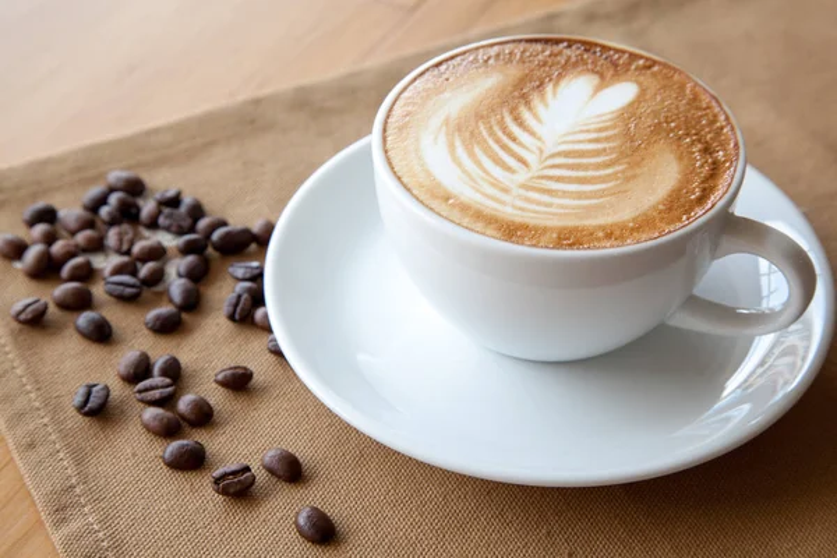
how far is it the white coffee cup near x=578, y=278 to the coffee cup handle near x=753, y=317 Close to 63 mm.
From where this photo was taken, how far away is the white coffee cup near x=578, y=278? 360 mm, roughly.
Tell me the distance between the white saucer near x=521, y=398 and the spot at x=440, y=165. Estimated: 70 mm.
